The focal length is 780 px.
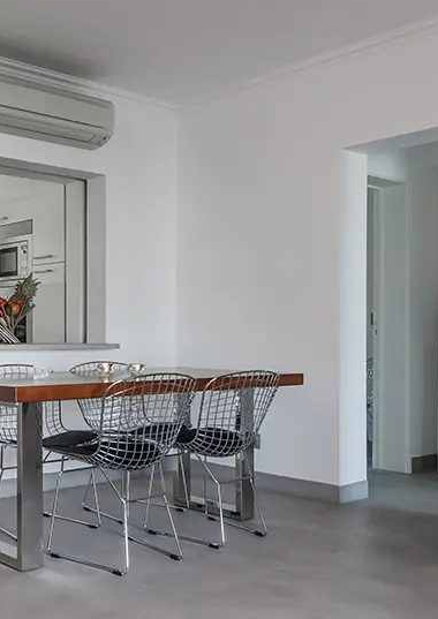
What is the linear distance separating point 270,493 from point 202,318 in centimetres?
136

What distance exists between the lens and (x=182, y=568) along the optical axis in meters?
3.22

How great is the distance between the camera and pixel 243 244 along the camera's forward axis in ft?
17.3

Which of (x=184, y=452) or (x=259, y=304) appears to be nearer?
(x=184, y=452)

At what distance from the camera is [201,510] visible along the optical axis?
441cm

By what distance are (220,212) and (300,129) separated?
32.5 inches

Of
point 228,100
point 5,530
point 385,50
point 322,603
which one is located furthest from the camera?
point 228,100

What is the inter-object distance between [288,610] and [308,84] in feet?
10.8

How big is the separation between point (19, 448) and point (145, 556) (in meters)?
0.76

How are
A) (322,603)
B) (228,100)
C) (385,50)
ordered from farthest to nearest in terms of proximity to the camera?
1. (228,100)
2. (385,50)
3. (322,603)

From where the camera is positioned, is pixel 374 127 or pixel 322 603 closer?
pixel 322 603

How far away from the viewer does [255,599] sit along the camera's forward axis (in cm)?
284

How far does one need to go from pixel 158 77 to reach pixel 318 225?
1437 millimetres

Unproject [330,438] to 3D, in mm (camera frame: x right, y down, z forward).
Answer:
(674, 785, 4707)

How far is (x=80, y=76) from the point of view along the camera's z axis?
508 cm

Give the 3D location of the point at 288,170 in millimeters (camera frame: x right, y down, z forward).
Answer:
(437, -875, 5003)

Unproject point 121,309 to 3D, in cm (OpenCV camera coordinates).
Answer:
(-69, 0, 544)

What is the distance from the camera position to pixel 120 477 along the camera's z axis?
531 cm

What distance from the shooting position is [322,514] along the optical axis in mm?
4304

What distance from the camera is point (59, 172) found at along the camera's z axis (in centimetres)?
520

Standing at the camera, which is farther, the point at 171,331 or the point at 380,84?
the point at 171,331

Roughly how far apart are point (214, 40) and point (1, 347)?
2.20m

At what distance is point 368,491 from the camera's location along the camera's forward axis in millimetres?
4910
